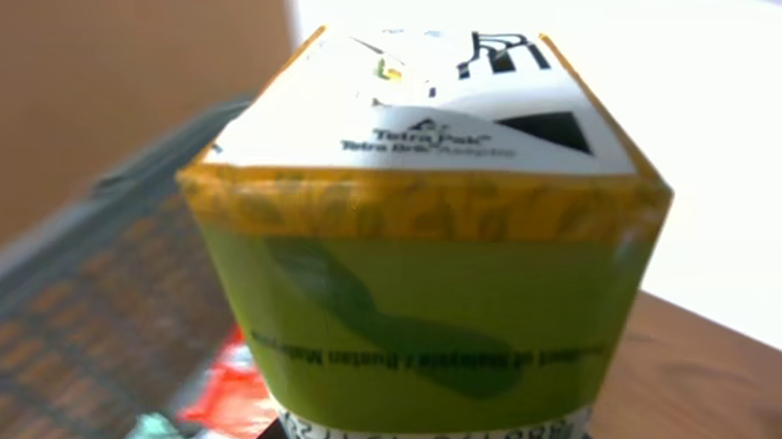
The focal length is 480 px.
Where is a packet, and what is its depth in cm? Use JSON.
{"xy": [426, 195], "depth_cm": 4.5}
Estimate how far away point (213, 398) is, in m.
0.46
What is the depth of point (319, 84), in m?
0.07
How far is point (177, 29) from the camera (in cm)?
58.4
